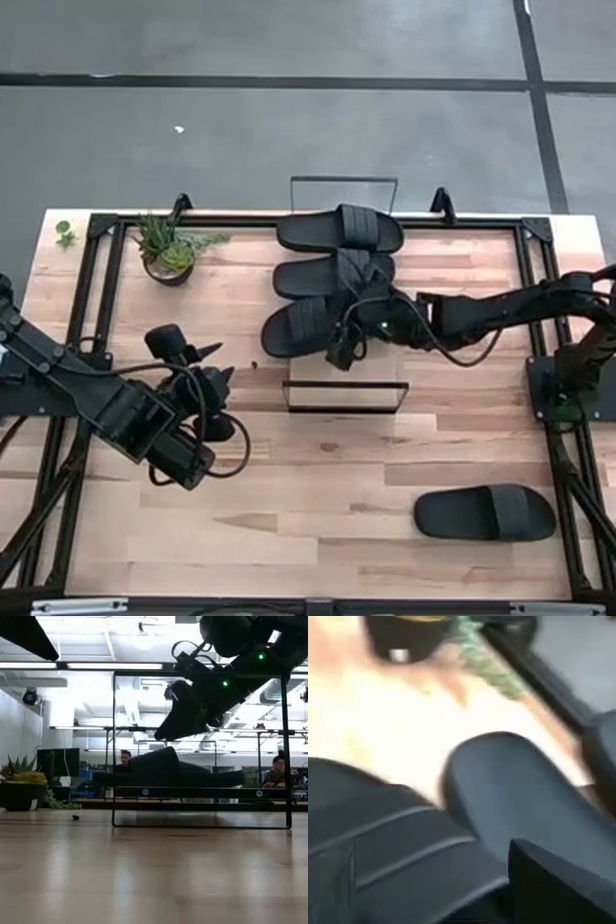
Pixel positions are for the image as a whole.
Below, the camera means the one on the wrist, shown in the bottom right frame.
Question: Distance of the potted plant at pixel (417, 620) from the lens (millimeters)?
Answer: 356 millimeters

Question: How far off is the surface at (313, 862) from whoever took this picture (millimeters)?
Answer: 81 millimeters

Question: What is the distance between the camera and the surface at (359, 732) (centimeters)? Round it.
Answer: 32 centimeters

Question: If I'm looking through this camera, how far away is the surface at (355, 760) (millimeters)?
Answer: 299 millimeters

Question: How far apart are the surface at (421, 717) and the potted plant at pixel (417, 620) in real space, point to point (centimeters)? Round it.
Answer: 9 centimeters

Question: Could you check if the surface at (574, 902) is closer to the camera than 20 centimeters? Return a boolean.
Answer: True

